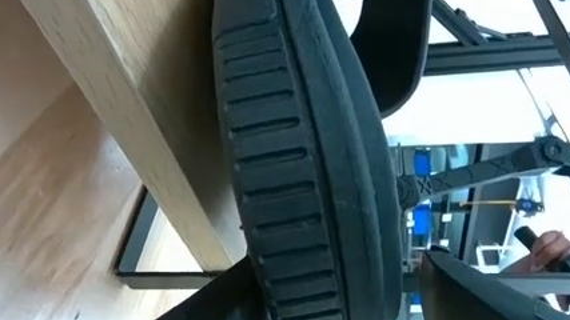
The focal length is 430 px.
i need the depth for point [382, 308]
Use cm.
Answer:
Approximately 8.9 cm.
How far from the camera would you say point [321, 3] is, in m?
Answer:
Roughly 0.097 m.
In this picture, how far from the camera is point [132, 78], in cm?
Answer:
Close to 8.4 cm.
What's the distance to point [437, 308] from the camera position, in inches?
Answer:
Roughly 3.6 in from the viewpoint.
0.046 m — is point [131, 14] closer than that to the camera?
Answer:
no
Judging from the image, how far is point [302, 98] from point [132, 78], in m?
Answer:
0.032 m
